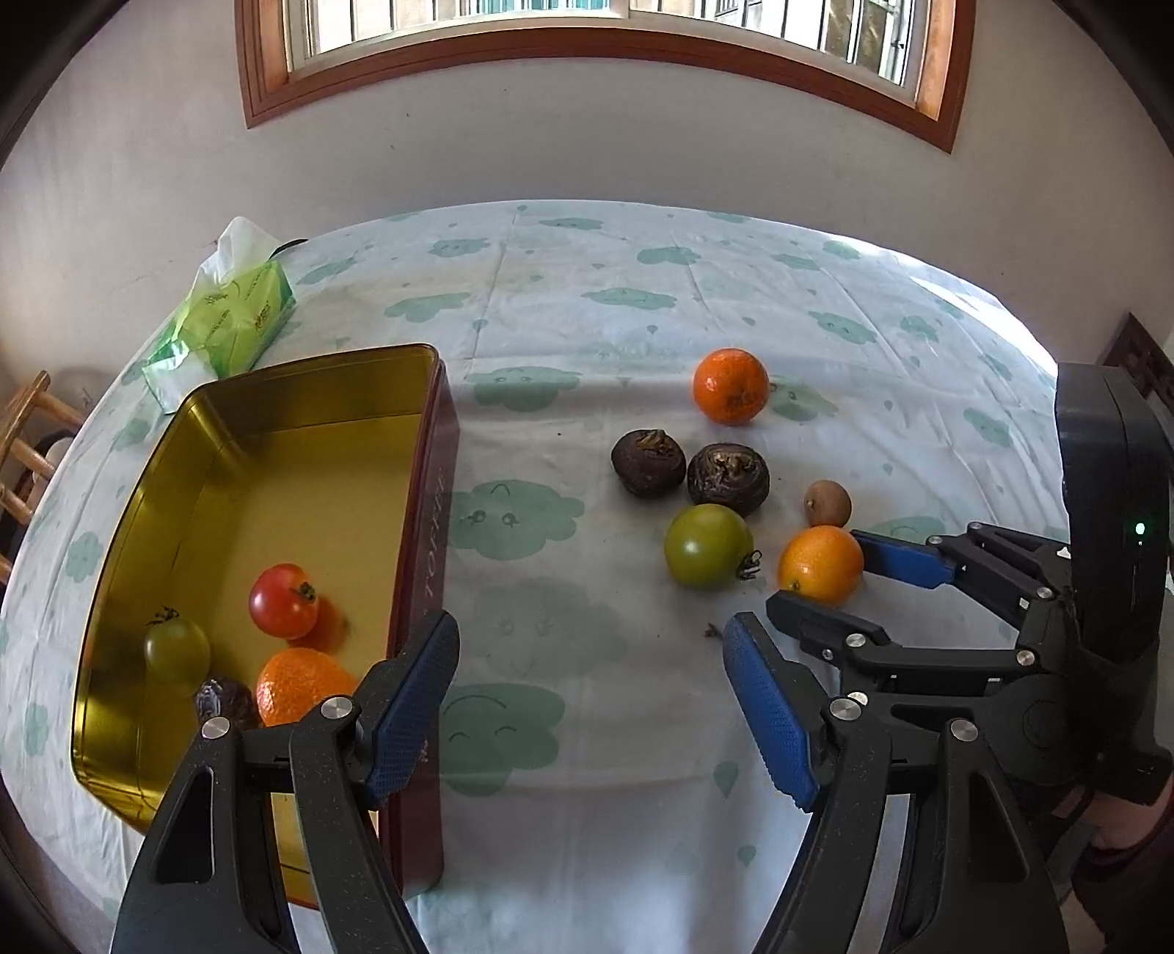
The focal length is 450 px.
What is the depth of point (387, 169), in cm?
65.5
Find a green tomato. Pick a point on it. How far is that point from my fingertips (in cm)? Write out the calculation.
Where the fingertips would meet: pixel (588, 614), depth ≈ 13.1 cm
Green tomato: pixel (706, 541), depth ≈ 16.5 cm
Ahead = object depth - fingertip depth = 16.5 - 13.1 = 3.4 cm
Right of the fingertips ≈ 4.4 cm
Down from the fingertips ≈ -1.8 cm
Straight-line distance = √(ahead² + right² + down²) = √(3.4² + 4.4² + (-1.8)²) = 5.8 cm
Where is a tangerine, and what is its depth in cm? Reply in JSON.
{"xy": [731, 385], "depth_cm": 22.1}
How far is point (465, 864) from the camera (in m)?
0.117
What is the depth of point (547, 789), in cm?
13.7
